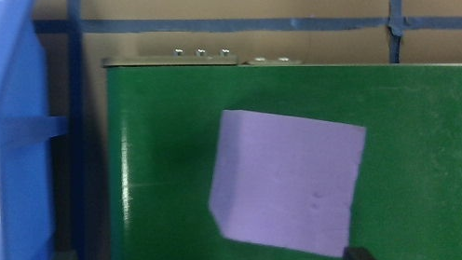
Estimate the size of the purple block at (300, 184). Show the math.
Real span ≈ 8.2 cm
Edges: (214, 171), (353, 192)
Apparent span = √((353 - 214)² + (192 - 171)²) = 141 px
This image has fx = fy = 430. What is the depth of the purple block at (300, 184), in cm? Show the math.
Depth = focal length × real span / apparent span = 430 × 8.2 / 141 = 25.0 cm
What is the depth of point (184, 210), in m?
0.253
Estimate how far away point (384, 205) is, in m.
0.254
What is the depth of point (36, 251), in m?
0.255
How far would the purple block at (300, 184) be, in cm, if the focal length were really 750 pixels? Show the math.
Depth = focal length × real span / apparent span = 750 × 8.2 / 141 = 43.6 cm
